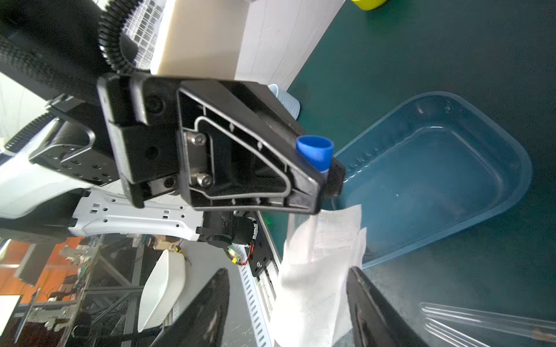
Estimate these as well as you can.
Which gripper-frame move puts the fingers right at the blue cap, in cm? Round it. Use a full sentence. For the jaws to reach the blue cap, they need to travel 1cm to the right, 6cm up and 2cm forward.
